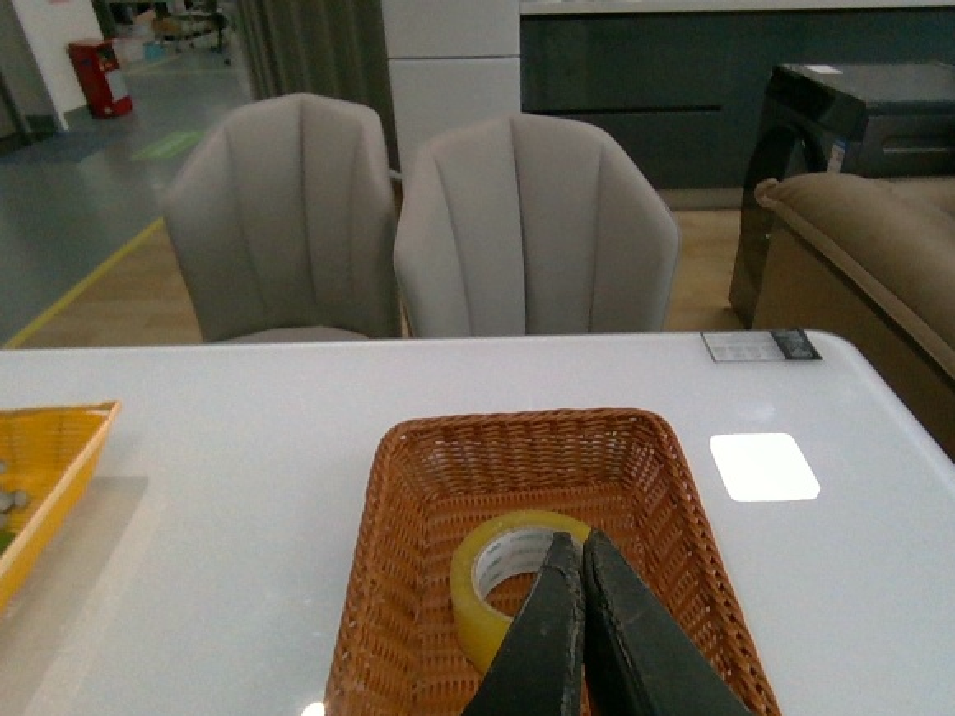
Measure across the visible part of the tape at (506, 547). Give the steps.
True size ~ 10.3 cm
Edges: (456, 630), (545, 512)
Size in pixels = sqrt((545 - 456)**2 + (630 - 512)**2) = 148 px
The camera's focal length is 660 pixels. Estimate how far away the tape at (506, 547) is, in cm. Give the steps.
Distance = focal length * true size / size in pixels = 660 * 10.3 / 148 = 45.9 cm
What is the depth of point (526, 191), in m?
1.04
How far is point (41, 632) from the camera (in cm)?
47.6
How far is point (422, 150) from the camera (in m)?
1.00
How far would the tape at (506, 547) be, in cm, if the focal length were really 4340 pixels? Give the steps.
Distance = focal length * true size / size in pixels = 4340 * 10.3 / 148 = 302.0 cm
